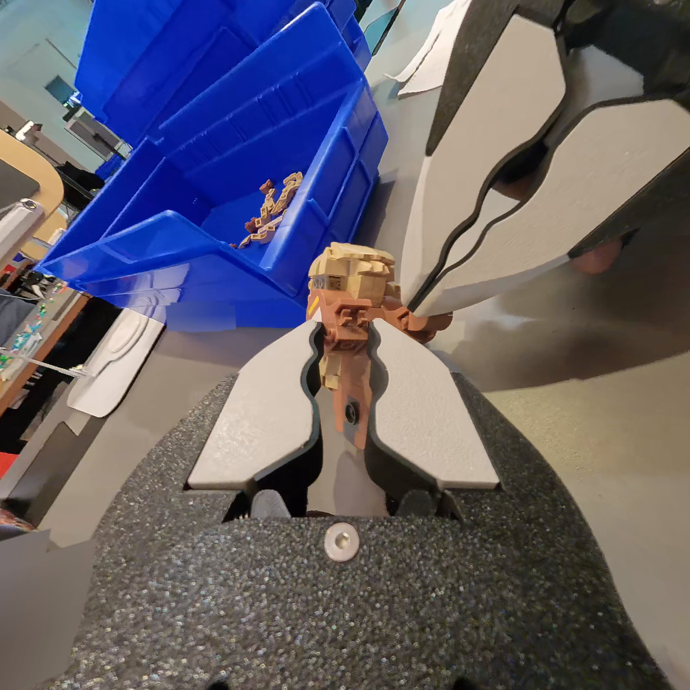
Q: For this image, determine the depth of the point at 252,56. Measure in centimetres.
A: 24.8
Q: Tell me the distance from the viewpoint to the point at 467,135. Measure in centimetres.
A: 9.7
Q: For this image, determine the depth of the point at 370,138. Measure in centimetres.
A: 24.7
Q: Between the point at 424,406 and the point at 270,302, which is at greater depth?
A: point at 270,302
